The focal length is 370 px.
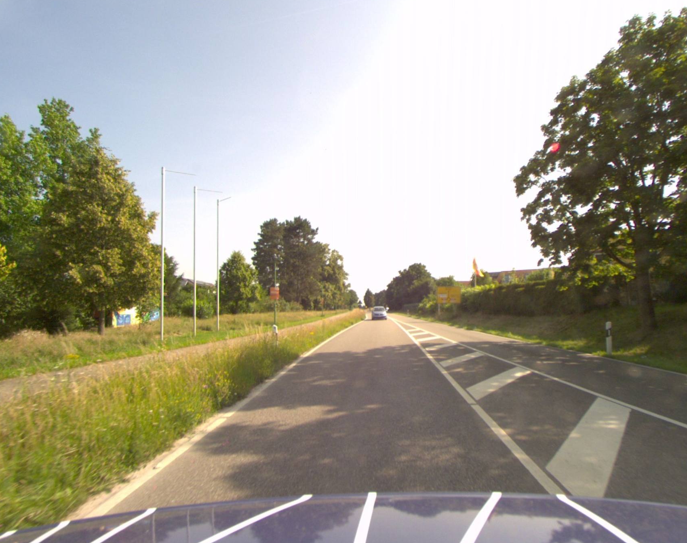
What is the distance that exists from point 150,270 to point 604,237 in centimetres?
1869

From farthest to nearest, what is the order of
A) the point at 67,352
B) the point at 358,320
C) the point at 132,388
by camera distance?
the point at 358,320 → the point at 67,352 → the point at 132,388

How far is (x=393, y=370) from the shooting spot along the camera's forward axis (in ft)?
29.7

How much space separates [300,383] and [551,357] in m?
8.04

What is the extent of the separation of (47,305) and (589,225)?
2260cm

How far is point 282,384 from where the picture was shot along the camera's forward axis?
27.0 feet

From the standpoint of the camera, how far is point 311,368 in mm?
10259

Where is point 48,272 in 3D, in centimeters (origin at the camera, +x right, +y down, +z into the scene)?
(-1220, 14, 1654)

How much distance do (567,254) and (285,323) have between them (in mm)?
21610

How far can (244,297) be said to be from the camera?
4184cm

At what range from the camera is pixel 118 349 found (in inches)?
533

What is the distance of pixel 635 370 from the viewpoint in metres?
8.62

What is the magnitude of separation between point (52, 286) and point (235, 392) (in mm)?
14182

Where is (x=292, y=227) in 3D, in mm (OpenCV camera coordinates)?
(-9927, -8674, 77137)

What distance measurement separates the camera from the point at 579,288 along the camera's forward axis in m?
17.5

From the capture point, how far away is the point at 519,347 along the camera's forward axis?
1403cm

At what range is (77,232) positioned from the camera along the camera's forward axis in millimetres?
16426

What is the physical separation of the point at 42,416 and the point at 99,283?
13650mm

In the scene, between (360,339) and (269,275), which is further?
(269,275)

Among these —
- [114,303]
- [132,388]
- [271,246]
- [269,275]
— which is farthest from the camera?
[271,246]

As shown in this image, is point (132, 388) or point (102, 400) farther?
point (132, 388)

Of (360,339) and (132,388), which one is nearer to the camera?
(132,388)

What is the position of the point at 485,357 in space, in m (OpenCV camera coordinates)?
(4.42, 2.67, 10.86)
